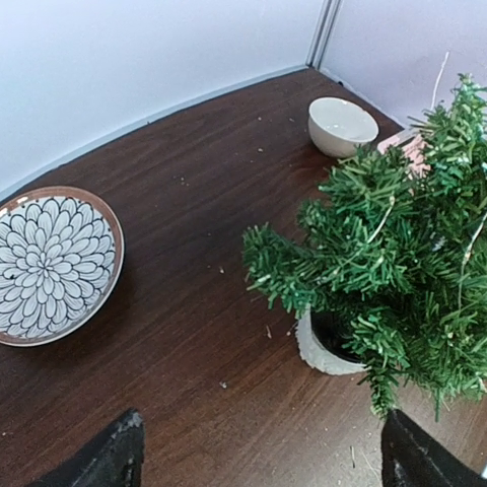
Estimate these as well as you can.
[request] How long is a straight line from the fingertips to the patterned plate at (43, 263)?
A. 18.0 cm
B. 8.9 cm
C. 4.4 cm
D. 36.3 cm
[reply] D
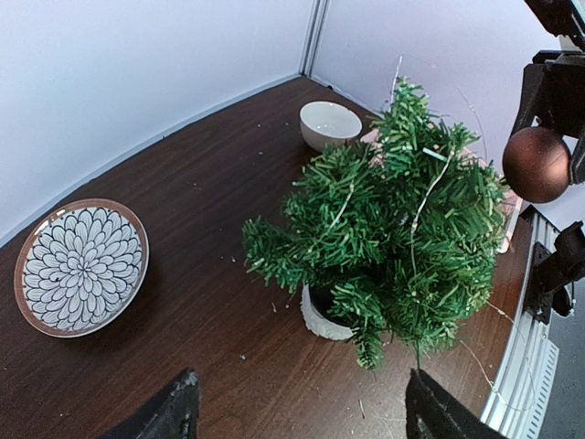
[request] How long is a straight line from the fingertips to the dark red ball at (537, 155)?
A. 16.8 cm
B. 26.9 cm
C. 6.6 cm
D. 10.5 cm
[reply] A
